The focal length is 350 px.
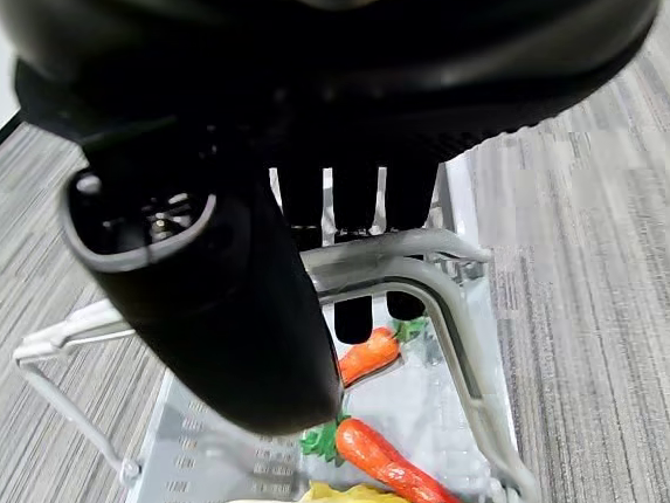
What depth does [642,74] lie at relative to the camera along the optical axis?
97.8 centimetres

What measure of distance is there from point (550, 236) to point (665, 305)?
22.0cm

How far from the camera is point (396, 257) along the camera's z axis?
9.8 cm

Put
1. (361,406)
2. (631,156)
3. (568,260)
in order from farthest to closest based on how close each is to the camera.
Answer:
1. (631,156)
2. (568,260)
3. (361,406)

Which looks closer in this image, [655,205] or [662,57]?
[655,205]

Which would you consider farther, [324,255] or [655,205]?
[655,205]

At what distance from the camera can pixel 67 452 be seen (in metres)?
0.722

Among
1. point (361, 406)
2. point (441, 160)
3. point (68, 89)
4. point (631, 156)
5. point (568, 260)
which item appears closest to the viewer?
point (68, 89)

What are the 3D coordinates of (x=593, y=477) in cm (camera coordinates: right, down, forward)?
(36.2, 31.7, 47.8)

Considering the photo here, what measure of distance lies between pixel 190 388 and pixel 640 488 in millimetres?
659

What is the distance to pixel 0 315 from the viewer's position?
1.092 m

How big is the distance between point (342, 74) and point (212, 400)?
0.206ft

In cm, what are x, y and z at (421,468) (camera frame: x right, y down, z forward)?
(9.5, 23.8, 37.4)

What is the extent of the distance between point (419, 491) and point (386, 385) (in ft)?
0.368

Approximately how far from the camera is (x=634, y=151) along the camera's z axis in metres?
0.827

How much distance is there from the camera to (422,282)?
0.320 feet

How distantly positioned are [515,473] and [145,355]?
34.51 inches

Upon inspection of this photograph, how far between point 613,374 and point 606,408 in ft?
0.192

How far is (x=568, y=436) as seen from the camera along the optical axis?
516 mm

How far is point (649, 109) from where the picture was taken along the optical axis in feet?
2.935

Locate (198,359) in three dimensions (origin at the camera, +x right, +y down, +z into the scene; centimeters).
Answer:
(-2.4, 1.9, 5.9)

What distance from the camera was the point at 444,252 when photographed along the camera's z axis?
0.118 metres

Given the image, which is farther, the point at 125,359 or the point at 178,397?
the point at 125,359
